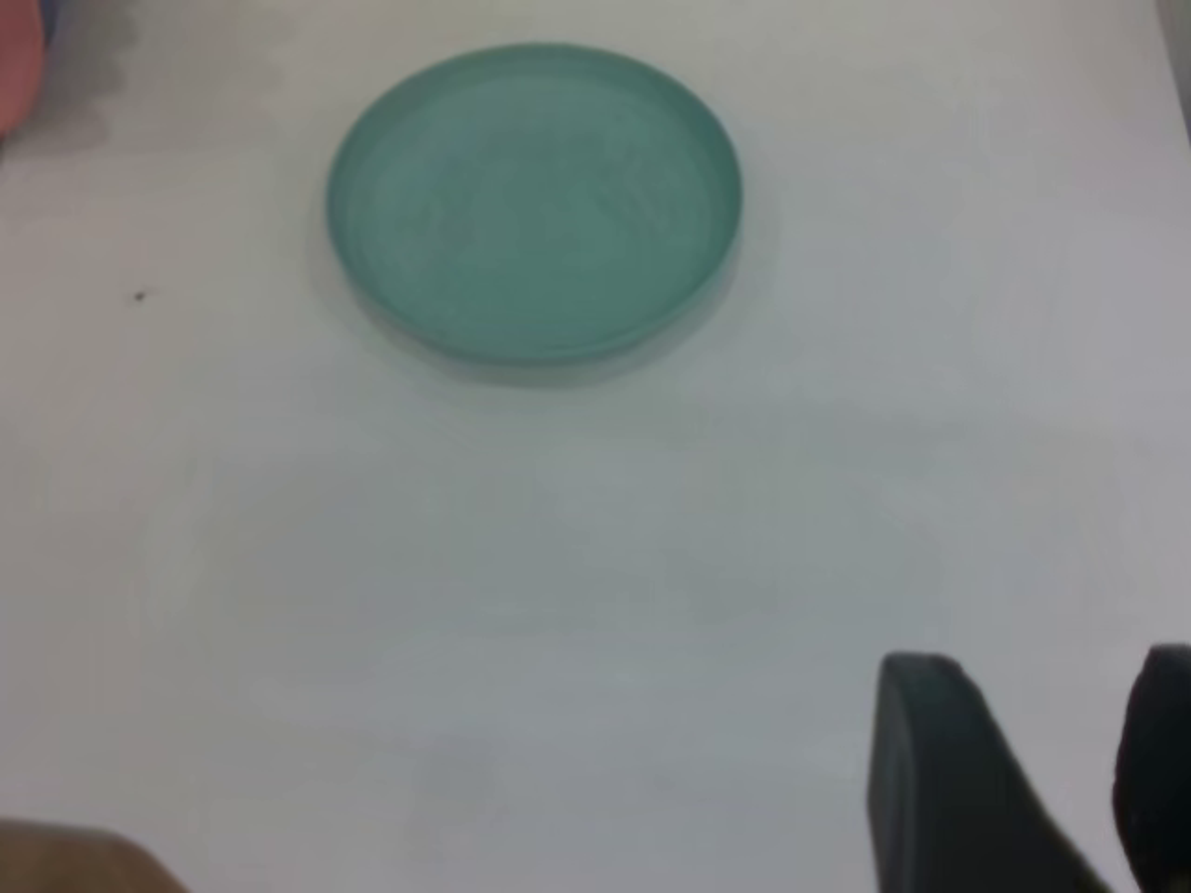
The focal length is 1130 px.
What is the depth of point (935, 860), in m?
0.086
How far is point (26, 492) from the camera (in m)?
0.496
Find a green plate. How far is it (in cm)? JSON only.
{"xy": [535, 199], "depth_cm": 57.4}
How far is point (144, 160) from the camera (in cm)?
59.5
